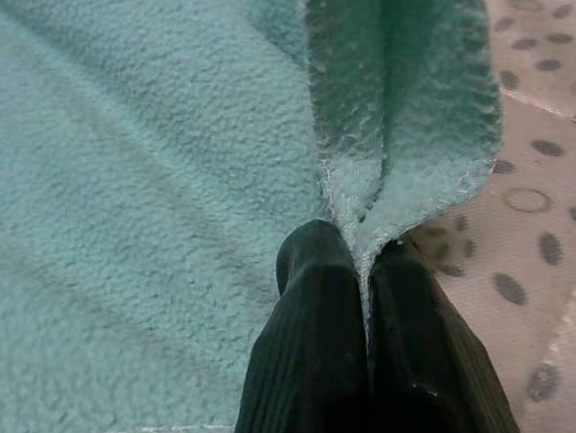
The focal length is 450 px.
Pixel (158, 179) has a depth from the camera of 4.0 in.
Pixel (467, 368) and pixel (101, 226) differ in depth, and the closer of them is pixel (467, 368).
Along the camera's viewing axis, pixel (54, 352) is 3.4 in out.
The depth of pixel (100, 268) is 3.8 in.
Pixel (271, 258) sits 3.7 in from the camera.
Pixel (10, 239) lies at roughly 3.9 in from the camera.
